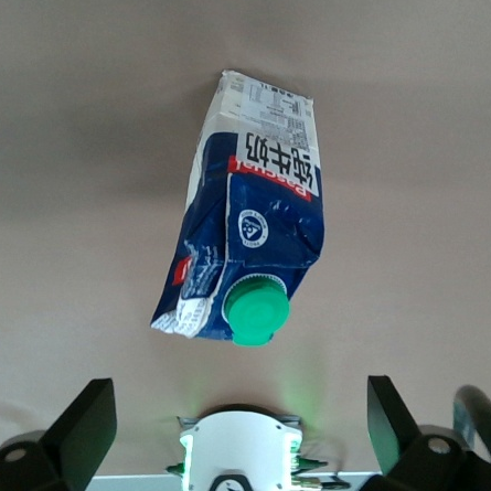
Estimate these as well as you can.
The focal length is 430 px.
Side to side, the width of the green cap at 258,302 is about 0.030 meters.
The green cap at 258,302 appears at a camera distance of 0.201 meters.
